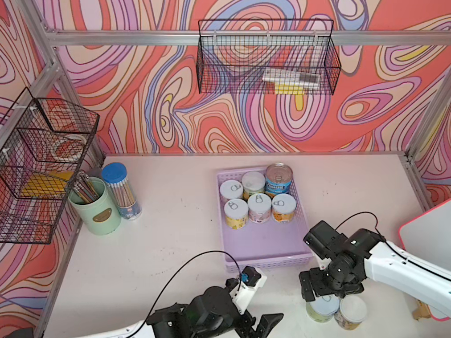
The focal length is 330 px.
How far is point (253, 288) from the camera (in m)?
0.660
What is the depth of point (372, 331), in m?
0.842
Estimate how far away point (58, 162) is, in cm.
84.4
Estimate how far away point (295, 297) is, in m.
0.886
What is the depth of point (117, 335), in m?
0.531
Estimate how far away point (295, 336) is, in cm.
83.1
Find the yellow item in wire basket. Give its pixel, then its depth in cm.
(51, 184), 72.5 cm
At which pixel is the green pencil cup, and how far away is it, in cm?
(90, 198), 93.7 cm
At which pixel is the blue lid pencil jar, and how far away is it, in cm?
(115, 176), 90.1 cm
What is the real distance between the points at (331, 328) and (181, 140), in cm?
79.6
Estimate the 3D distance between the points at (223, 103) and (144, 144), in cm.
35.0
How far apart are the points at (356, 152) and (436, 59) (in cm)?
40.4
